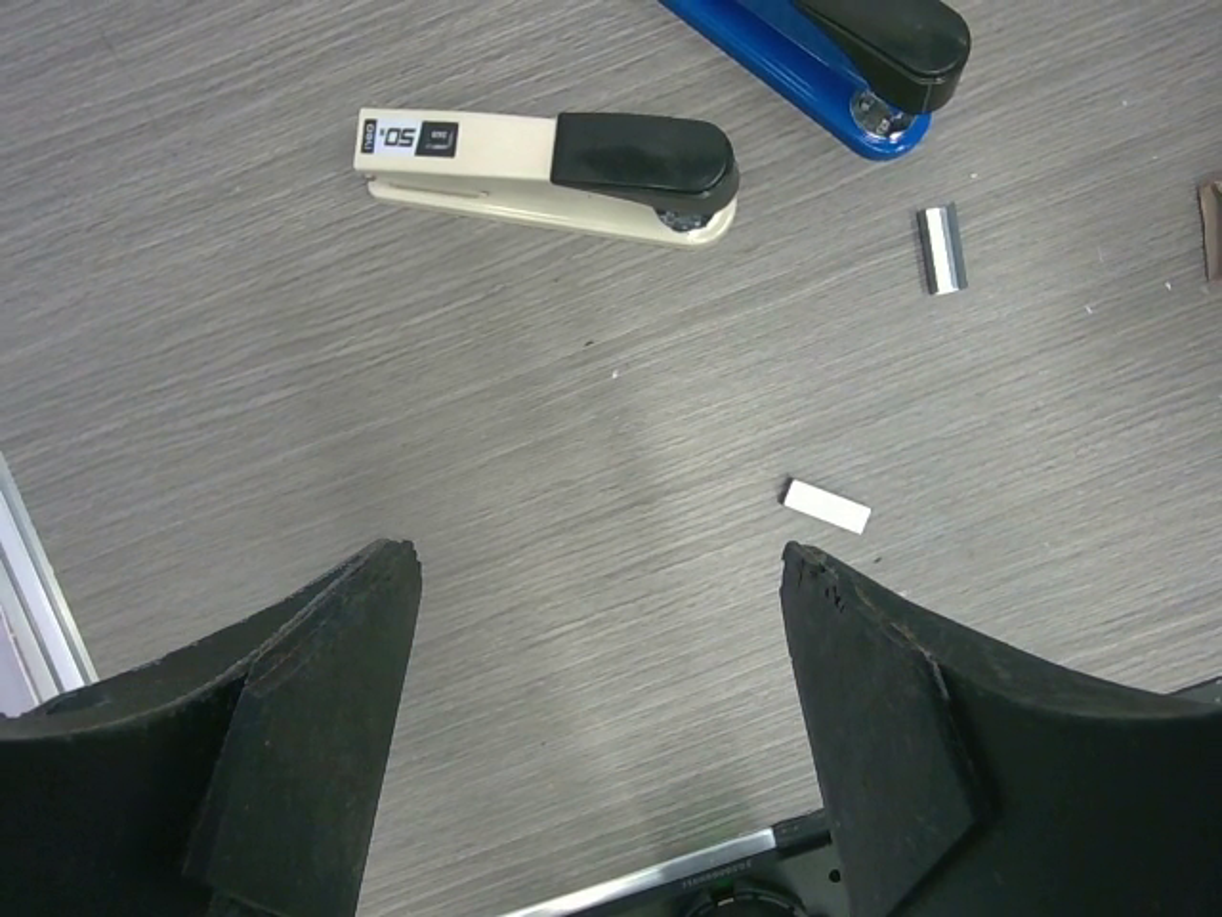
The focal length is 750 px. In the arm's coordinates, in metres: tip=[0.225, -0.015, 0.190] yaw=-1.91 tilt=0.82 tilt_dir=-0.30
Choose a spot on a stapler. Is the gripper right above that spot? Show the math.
Stapler: pixel (621, 176)
Going straight down, the gripper lands at: (614, 482)
Error right in the picture ≈ 0.003 m
Error up in the picture ≈ 0.111 m
Picture right, in the arm's axes = (cos(yaw), sin(yaw)) = (cos(-1.91), sin(-1.91)) = (-0.333, -0.943)
Picture up, in the arm's axes = (-sin(yaw), cos(yaw)) = (0.943, -0.333)
Move = error right · picture right + error up · picture up = 0.003 · (-0.333, -0.943) + 0.111 · (0.943, -0.333) = (0.104, -0.040) m
New position = tip + move = (0.225, -0.015) + (0.104, -0.040) = (0.329, -0.055) m
Length of the move = √(0.104² + (-0.040)²) = 0.111 m
Lined up (within 0.02 m)? 0.111 ≥ 0.02, so no
